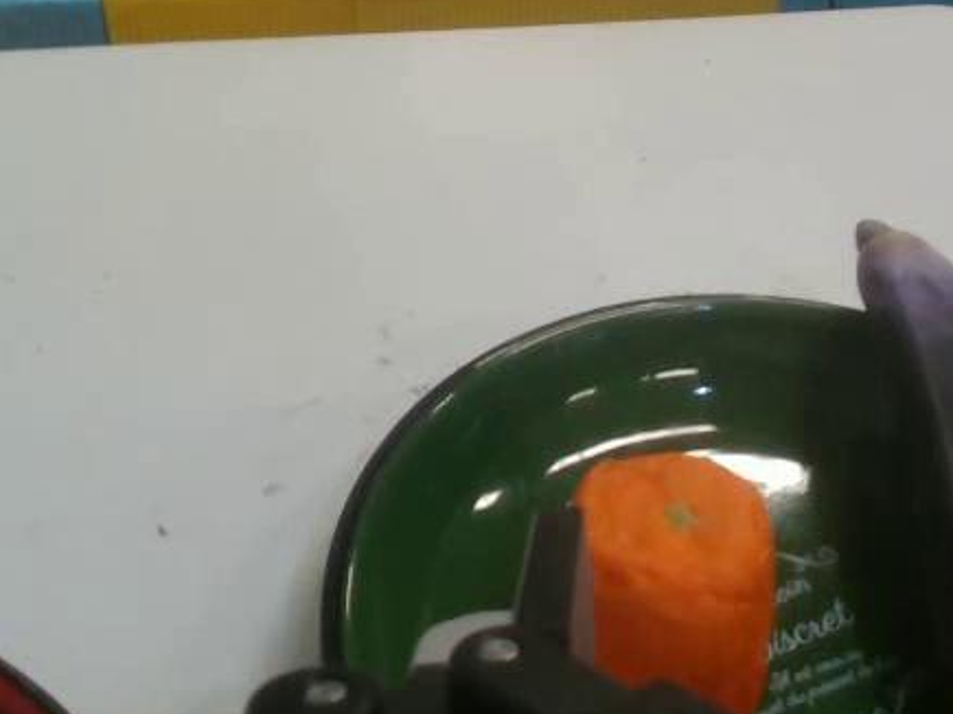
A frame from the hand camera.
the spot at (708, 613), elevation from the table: 4.5 centimetres
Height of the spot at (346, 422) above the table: 0.0 centimetres
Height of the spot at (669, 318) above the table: 3.1 centimetres
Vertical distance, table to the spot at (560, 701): 17.5 centimetres
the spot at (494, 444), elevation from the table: 1.9 centimetres
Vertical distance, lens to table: 27.6 centimetres
